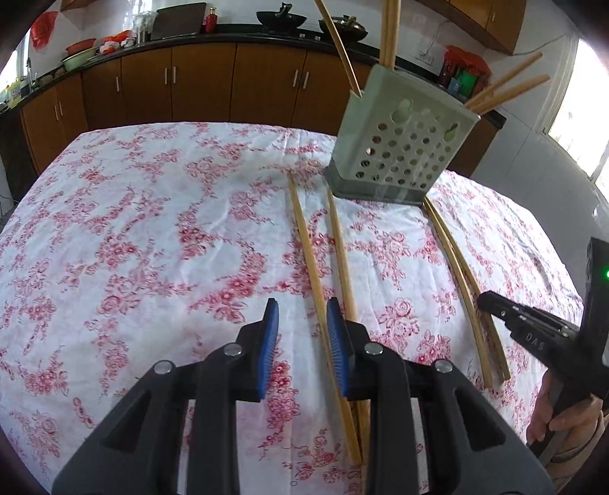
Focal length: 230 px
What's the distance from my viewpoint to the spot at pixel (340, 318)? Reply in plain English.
The camera is separated from the spot at pixel (340, 318) by 10.4 centimetres.

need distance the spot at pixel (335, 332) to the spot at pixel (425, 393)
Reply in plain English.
The real-world distance between the spot at pixel (335, 332) and the spot at pixel (425, 393) is approximately 4.6 centimetres.

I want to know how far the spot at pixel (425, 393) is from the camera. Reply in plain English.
The spot at pixel (425, 393) appears at a camera distance of 6.5 centimetres.

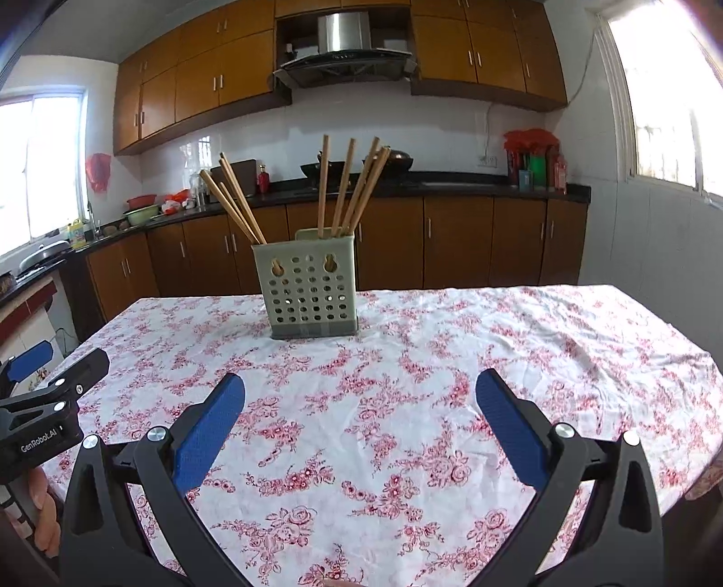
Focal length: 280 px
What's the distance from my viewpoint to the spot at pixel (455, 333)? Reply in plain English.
The camera is separated from the spot at pixel (455, 333) by 38.7 centimetres.

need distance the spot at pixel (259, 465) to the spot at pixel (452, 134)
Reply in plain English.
The real-world distance between the spot at pixel (259, 465) and the spot at pixel (452, 134) is approximately 217.6 centimetres.

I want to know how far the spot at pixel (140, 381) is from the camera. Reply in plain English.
The spot at pixel (140, 381) appears at a camera distance of 28.9 centimetres.

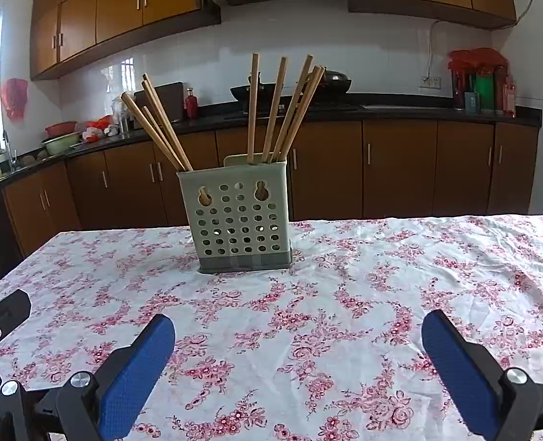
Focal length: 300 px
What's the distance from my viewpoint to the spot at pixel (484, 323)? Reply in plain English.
The camera is separated from the spot at pixel (484, 323) by 23.9 centimetres.

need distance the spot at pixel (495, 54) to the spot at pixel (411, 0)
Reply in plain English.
The real-world distance between the spot at pixel (495, 54) and the spot at pixel (411, 0) is approximately 76.0 centimetres.

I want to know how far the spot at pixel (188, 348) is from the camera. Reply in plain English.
The spot at pixel (188, 348) appears at a camera distance of 27.2 centimetres.

